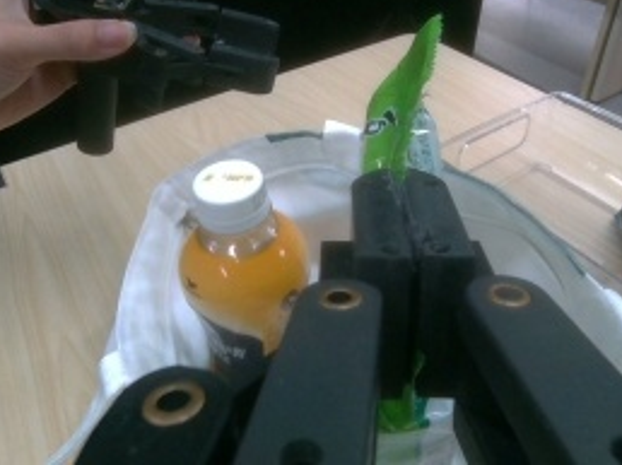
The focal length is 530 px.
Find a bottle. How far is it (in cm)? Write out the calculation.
Position in the image: (247, 249)
Opposite edges: (184, 292), (305, 245)
Span in pixels = sqrt((305 - 184)^2 + (292 - 245)^2) = 130 px
Physical span ≈ 5.7 cm
Distance from the camera = focal length * physical span / span in pixels = 530 * 5.7 / 130 = 23.2 cm
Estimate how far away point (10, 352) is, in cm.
34.7
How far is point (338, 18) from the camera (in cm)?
155.2
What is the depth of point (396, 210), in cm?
9.3
